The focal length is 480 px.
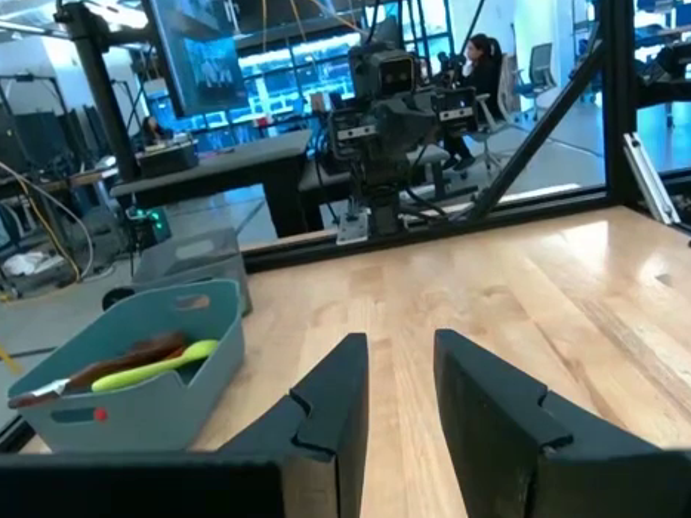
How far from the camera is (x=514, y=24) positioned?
472.0 centimetres

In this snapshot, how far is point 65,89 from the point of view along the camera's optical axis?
16.878ft

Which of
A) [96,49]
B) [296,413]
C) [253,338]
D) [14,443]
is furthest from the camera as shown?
[96,49]

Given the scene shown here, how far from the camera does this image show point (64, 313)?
3546 mm

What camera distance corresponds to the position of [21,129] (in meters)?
4.374

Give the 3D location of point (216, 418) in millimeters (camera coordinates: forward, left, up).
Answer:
(423, 114, -141)

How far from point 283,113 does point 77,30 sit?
3.390 meters

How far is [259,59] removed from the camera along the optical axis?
448.4 centimetres

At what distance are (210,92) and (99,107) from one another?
255mm

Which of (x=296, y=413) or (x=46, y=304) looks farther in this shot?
(x=46, y=304)

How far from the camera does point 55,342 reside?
3.014 m

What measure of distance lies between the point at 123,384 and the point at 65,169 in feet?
17.033

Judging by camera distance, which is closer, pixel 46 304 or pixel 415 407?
pixel 415 407

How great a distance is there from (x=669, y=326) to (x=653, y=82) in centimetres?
51.6

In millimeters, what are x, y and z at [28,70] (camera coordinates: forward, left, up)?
(5090, 3355, 1999)

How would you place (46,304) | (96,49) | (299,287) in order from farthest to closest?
(46,304) → (96,49) → (299,287)

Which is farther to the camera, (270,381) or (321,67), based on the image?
(321,67)

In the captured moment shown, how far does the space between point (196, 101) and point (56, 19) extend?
350 mm

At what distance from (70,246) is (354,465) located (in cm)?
538.8

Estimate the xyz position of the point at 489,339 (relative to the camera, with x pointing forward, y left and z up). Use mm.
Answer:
(447, -135, -76)

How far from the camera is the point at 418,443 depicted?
33.9 cm

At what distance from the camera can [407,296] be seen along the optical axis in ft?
1.880

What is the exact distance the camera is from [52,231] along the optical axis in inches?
179.75
